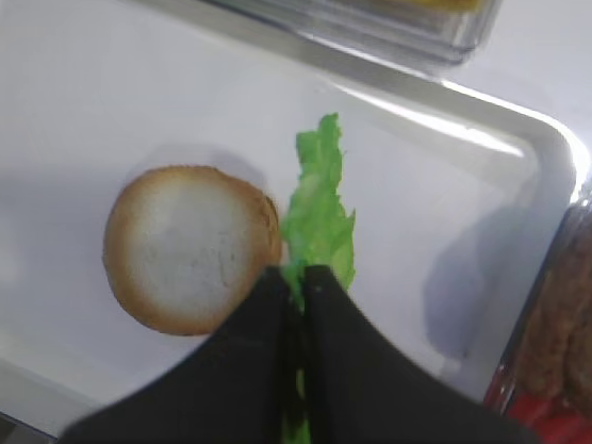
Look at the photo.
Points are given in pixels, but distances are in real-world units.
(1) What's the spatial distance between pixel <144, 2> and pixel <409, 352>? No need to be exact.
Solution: approximately 10 inches
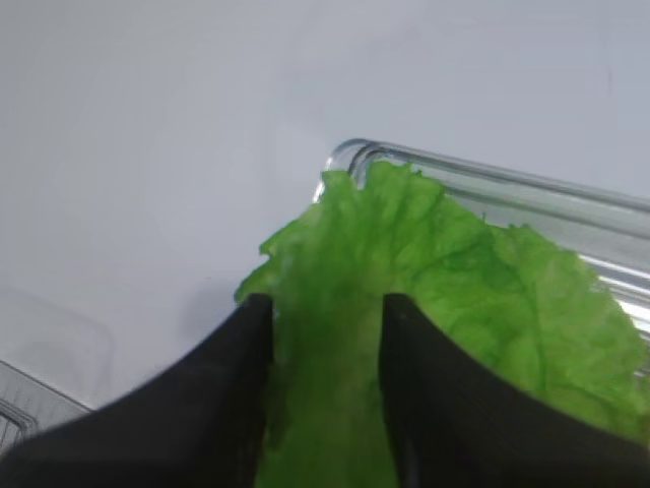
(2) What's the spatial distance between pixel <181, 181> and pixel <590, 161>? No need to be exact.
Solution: approximately 8 inches
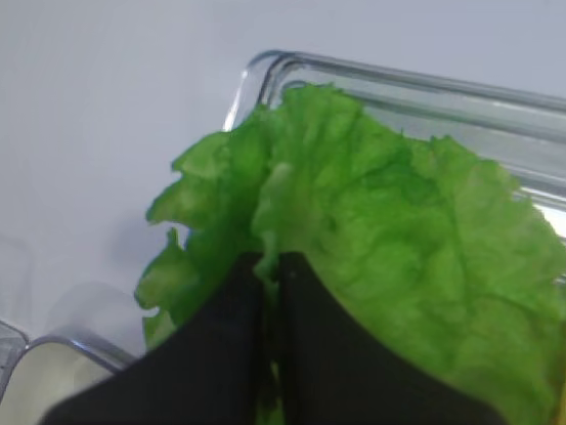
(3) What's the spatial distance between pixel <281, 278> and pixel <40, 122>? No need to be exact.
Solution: approximately 9 inches
